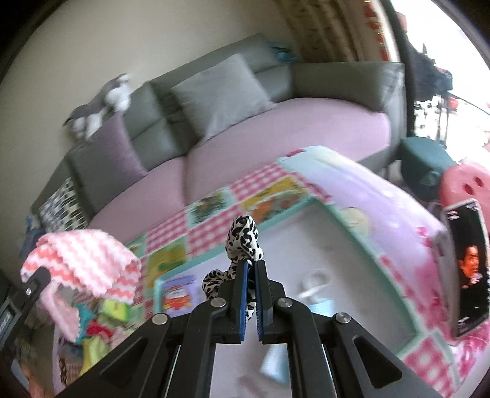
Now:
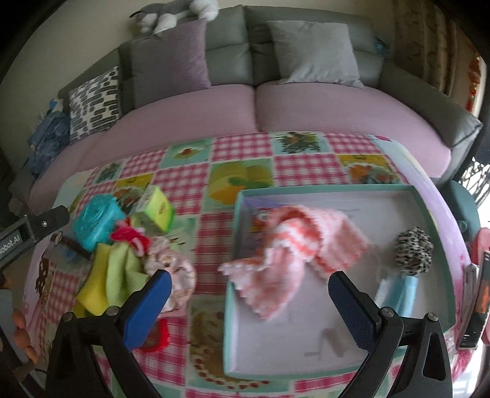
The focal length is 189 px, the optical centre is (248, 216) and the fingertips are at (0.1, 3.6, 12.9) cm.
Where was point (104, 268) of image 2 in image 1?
[88, 355]
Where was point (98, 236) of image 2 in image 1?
[81, 334]
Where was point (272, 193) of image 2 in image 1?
[184, 269]
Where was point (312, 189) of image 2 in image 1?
[215, 251]
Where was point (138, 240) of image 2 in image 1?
[104, 332]
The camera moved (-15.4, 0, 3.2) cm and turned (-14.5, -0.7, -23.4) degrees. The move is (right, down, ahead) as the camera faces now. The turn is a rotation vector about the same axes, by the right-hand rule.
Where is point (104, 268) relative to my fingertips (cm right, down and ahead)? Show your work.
Match in image 1: (88, 355)
Lens distortion: too large to triangulate
Estimated depth ≈ 17.0 cm
Right of the camera ≈ -17.1 cm
Down from the camera ≈ 6.2 cm
From the fingertips = (right, down, depth) - fingertips = (-17.1, 6.2, 17.0) - (0.1, 3.6, 12.9) = (-17.2, 2.6, 4.1) cm
Between the fingers? no
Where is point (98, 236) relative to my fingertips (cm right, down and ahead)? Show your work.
Match in image 1: (81, 334)
Lens distortion: too large to triangulate
Estimated depth ≈ 18.7 cm
Right of the camera ≈ -19.4 cm
Down from the camera ≈ 2.6 cm
From the fingertips = (right, down, depth) - fingertips = (-19.4, 2.6, 18.7) - (0.1, 3.6, 12.9) = (-19.5, -1.0, 5.8) cm
Between the fingers? no
